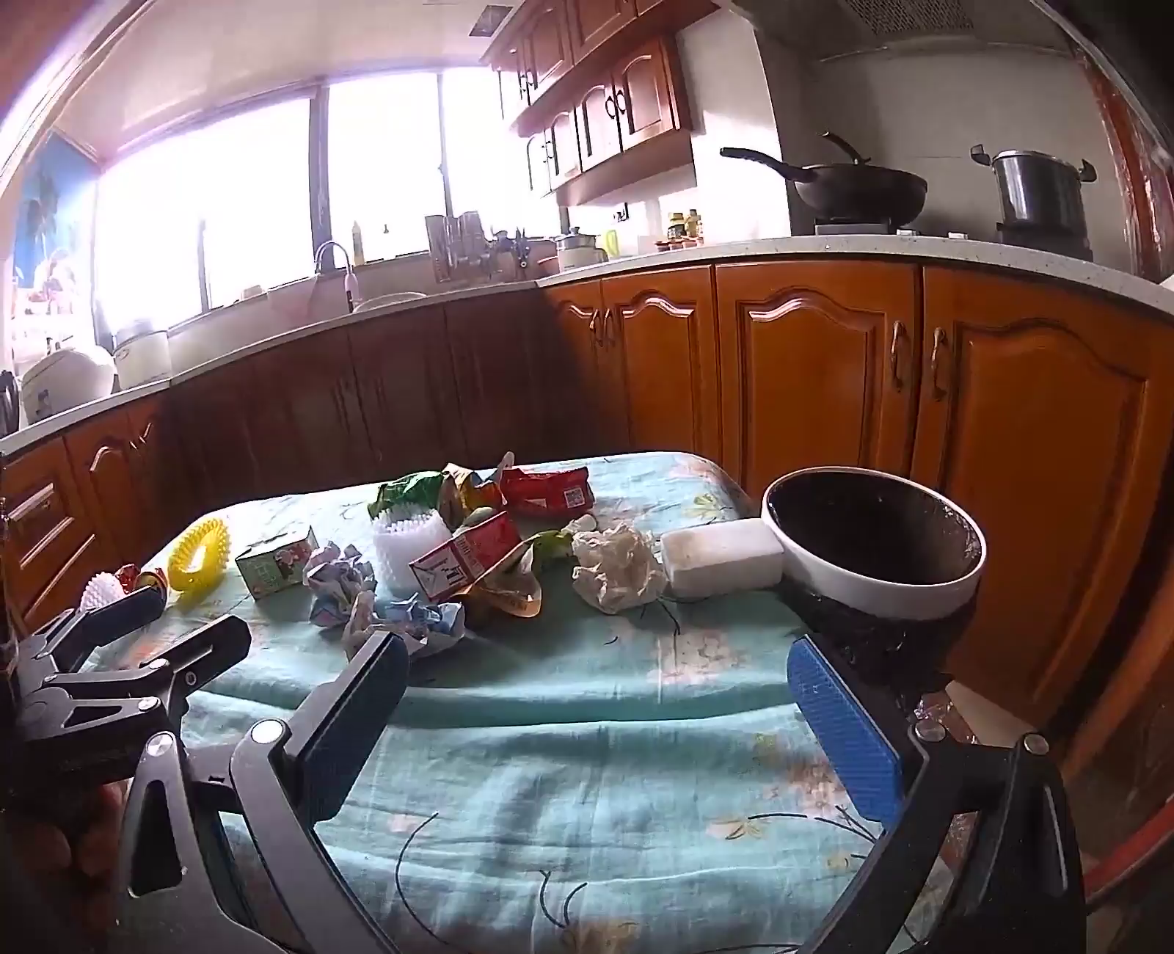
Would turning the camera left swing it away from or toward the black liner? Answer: Away from.
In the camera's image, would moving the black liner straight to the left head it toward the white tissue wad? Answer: Yes.
